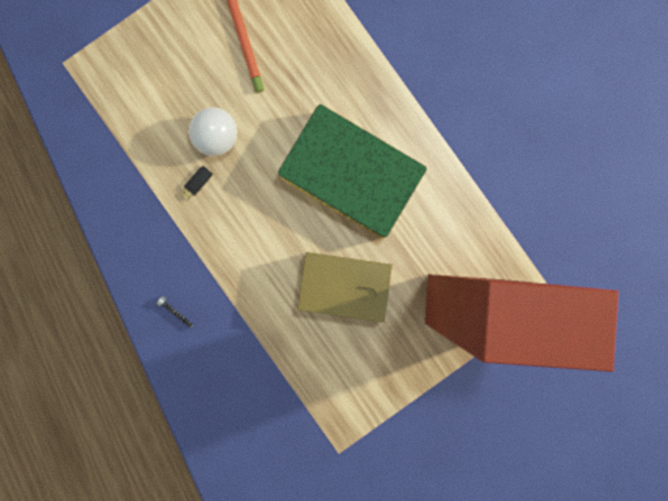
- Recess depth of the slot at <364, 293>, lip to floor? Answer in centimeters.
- Approx. 0.4 cm
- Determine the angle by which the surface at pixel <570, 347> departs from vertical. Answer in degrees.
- Approx. 90 degrees
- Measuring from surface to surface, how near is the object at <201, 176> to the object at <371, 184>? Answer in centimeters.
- Approx. 5.8 cm
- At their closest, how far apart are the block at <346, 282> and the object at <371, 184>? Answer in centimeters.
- Approx. 2.1 cm
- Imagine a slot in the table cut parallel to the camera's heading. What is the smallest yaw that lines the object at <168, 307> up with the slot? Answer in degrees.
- Approx. 53 degrees
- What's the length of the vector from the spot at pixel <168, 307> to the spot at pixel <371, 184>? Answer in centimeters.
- Approx. 20.0 cm
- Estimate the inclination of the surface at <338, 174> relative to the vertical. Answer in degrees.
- Approx. 90 degrees
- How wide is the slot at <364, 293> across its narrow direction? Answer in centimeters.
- Approx. 1.0 cm
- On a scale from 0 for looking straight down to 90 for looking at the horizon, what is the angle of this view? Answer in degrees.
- Approx. 1 degree
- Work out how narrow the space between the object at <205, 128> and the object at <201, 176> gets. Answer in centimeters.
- Approx. 1.2 cm
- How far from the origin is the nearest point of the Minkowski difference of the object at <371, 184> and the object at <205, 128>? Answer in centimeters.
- Approx. 4.5 cm
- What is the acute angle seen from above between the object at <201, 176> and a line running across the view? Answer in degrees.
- Approx. 49 degrees
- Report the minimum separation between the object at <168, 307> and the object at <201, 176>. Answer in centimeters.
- Approx. 8.4 cm
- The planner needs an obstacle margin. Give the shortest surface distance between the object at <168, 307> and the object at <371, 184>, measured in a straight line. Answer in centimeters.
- Approx. 14.2 cm
